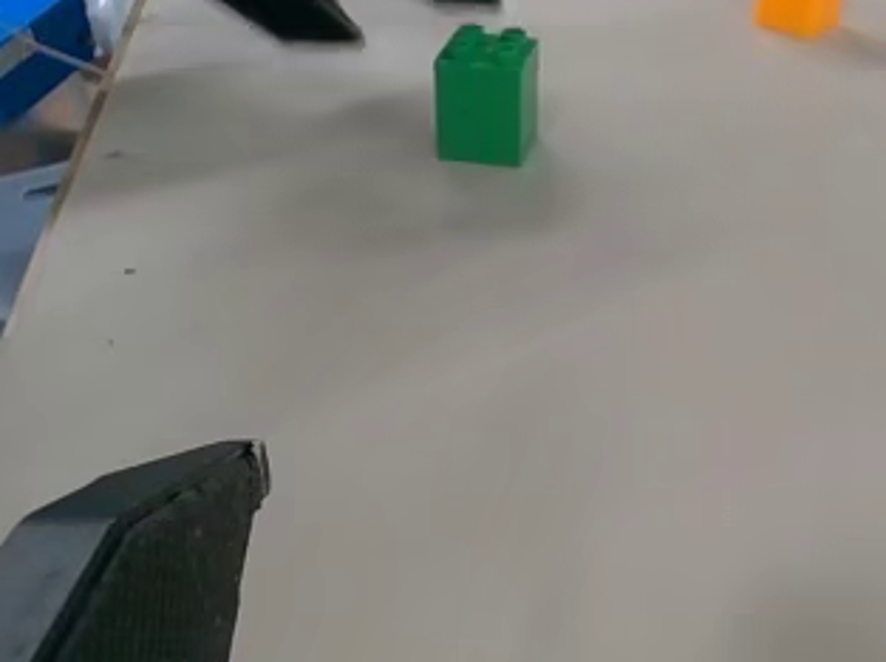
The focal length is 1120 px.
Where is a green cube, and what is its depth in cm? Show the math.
Location: (482, 69)
Endpoints: (486, 32), (486, 162)
Apparent size = 162 − 32 = 130 px
Actual size ≈ 4.5 cm
Distance = focal length × actual size / apparent size = 1120 × 4.5 / 130 = 38.8 cm
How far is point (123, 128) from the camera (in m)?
0.40
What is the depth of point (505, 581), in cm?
23.9
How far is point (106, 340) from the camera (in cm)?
30.5
